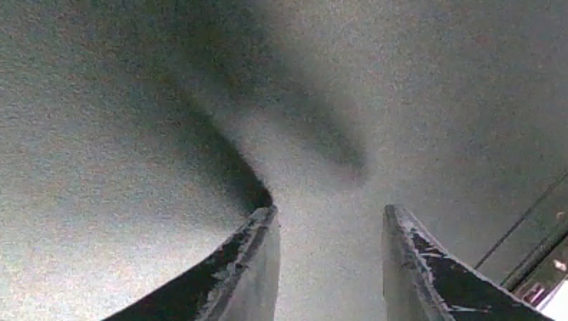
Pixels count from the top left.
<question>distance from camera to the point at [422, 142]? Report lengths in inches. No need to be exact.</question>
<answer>6</answer>
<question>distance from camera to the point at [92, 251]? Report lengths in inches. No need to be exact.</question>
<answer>5</answer>
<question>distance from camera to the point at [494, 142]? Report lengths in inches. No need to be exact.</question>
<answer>7</answer>
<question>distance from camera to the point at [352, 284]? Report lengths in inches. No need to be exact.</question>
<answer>7</answer>
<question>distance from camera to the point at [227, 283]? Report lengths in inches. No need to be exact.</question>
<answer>4</answer>
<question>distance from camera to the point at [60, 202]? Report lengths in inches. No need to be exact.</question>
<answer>5</answer>
